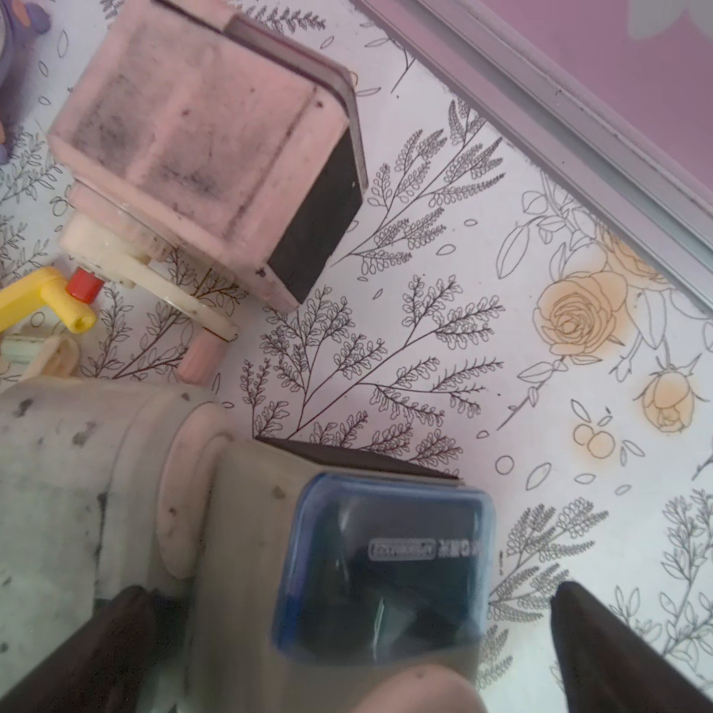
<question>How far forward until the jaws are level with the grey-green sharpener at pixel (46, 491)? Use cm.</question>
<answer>2.1 cm</answer>
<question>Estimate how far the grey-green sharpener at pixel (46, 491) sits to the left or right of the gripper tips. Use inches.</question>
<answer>left: 3.1 in</answer>
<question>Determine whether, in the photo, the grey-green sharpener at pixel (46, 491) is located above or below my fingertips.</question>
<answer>above</answer>
